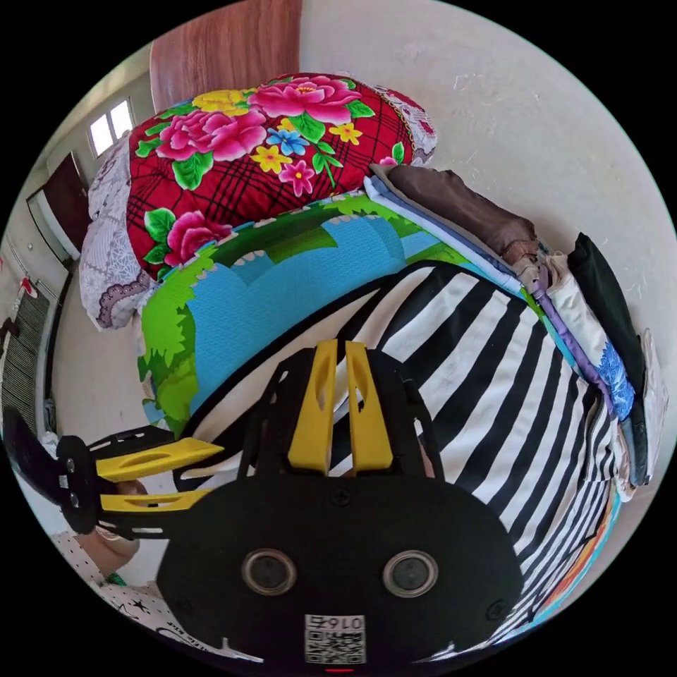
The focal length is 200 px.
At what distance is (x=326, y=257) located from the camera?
0.306 meters

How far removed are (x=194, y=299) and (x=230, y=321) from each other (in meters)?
0.091

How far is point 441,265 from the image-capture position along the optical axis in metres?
0.308

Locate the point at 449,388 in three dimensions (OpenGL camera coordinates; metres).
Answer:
(0.133, -0.054, -0.218)

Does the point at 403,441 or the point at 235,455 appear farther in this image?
the point at 235,455

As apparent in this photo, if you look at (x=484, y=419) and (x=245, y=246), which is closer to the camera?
(x=484, y=419)

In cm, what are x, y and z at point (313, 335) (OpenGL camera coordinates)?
(-3.5, 1.0, -24.6)

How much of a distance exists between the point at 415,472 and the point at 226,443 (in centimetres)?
21.8

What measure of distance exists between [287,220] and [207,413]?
1.193 ft

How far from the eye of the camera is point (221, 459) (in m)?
0.180

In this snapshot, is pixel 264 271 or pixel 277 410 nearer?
pixel 277 410

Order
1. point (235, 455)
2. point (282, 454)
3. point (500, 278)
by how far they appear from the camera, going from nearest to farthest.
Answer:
point (282, 454) < point (235, 455) < point (500, 278)

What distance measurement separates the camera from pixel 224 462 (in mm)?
178

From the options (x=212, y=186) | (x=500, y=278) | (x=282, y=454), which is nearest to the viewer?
(x=282, y=454)

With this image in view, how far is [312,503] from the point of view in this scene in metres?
0.043

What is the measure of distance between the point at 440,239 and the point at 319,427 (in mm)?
437

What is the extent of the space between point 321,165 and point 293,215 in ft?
0.421

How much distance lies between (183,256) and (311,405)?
377mm

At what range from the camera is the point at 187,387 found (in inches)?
8.35

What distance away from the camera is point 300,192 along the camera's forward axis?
1.070 ft

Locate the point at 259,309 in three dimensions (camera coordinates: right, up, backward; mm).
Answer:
(-112, 46, -258)

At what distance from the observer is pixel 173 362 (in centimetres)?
22.4

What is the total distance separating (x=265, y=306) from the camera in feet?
0.854
